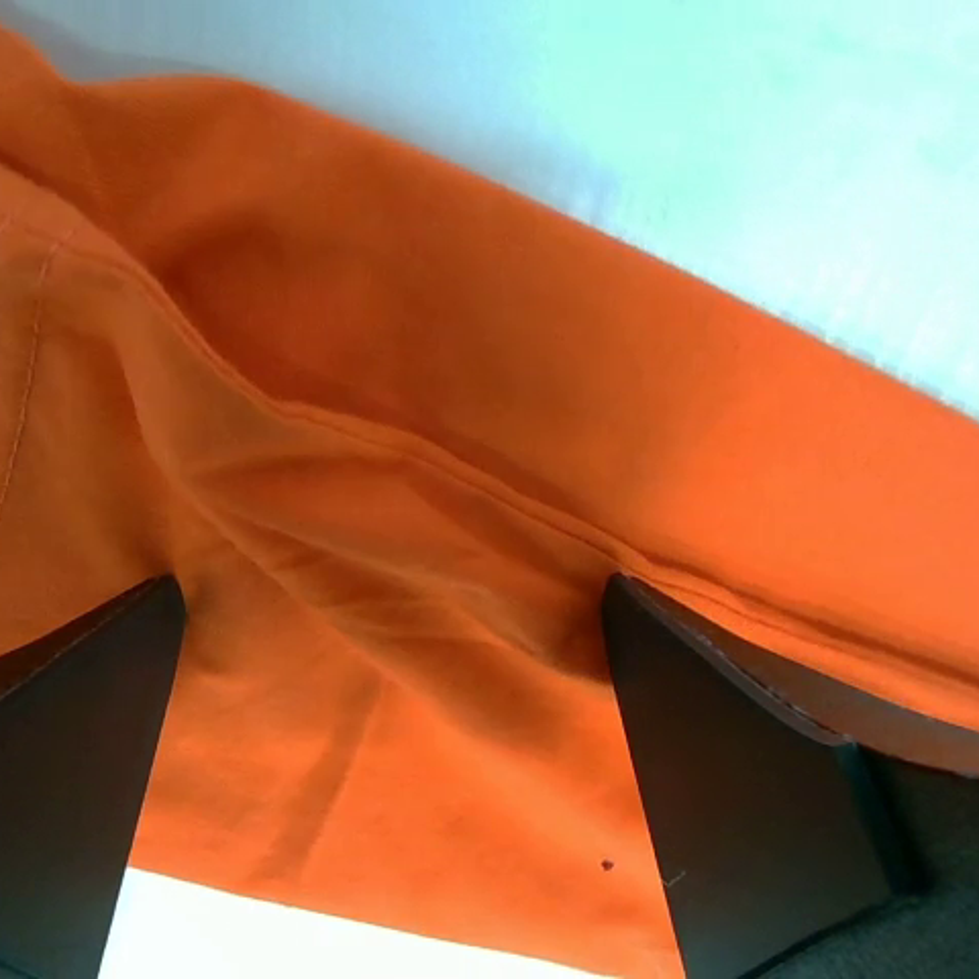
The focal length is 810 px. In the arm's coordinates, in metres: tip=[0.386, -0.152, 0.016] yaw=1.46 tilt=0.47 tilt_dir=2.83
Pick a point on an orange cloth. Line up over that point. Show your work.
Orange cloth: at (82, 341)
Going straight down, the gripper lands at: (372, 592)
Gap right in the image ≈ -0.045 m
Gap up in the image ≈ 0.047 m
Image right, in the arm's axes = (cos(yaw), sin(yaw)) = (cos(1.46), sin(1.46)) = (0.111, 0.994)
Image up, in the arm's axes = (-sin(yaw), cos(yaw)) = (-0.994, 0.111)
Move = gap right × image right + gap up × image up = -0.045 × (0.111, 0.994) + 0.047 × (-0.994, 0.111) = (-0.052, -0.040) m
Target = tip + move = (0.386, -0.152) + (-0.052, -0.040) = (0.334, -0.192) m
Distance to move = √((-0.052)² + (-0.040)²) = 0.066 m
Lined up to begin with (within 0.02 m)? 0.066 ≥ 0.02, so no
